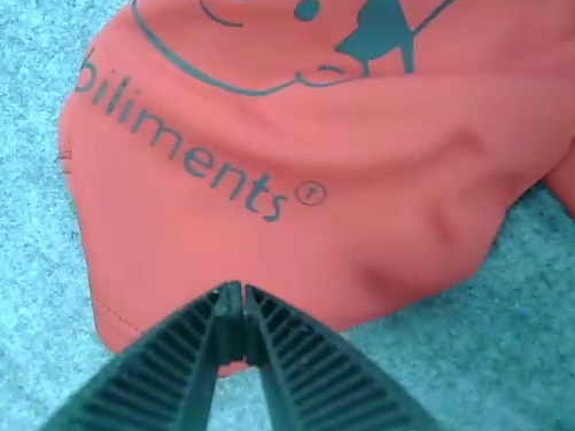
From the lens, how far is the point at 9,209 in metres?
0.211

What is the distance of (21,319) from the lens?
20.7 centimetres

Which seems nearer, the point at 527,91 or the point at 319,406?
the point at 319,406

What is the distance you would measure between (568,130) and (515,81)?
0.022 metres

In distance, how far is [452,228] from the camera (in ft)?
0.583

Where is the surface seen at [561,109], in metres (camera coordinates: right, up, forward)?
(0.086, 0.033, 0.166)

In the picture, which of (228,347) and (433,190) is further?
(433,190)

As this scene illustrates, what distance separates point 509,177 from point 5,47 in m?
0.206

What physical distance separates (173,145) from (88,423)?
0.121 m

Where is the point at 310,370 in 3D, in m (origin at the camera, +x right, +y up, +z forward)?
(0.004, -0.029, 0.097)

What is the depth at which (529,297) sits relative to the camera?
201mm

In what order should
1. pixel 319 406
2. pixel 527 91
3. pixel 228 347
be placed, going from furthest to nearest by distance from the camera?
pixel 527 91 > pixel 228 347 > pixel 319 406

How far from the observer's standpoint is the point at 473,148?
169mm

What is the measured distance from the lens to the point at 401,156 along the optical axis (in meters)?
0.176

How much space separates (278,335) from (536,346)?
133 millimetres

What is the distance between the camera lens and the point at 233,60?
0.608ft

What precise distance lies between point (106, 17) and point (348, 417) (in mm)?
195

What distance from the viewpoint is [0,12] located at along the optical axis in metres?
0.219

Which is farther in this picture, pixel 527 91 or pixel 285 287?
pixel 285 287

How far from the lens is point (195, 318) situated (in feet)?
0.380

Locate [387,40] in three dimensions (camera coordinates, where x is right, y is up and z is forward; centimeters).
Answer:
(3.6, 6.3, 18.7)

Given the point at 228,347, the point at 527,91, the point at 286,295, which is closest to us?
the point at 228,347

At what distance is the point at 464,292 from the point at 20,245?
0.178 metres
